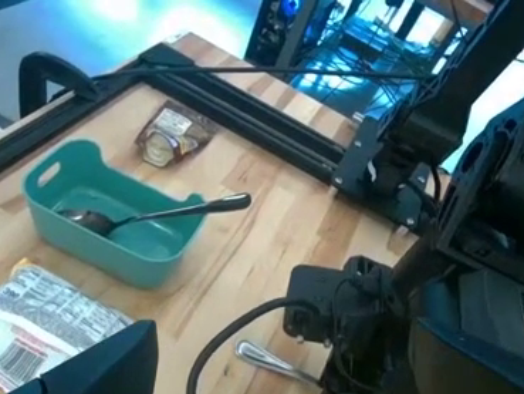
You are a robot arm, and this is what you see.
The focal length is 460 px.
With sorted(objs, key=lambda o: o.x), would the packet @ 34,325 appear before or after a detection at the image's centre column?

before

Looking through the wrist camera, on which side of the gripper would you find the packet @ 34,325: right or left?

left

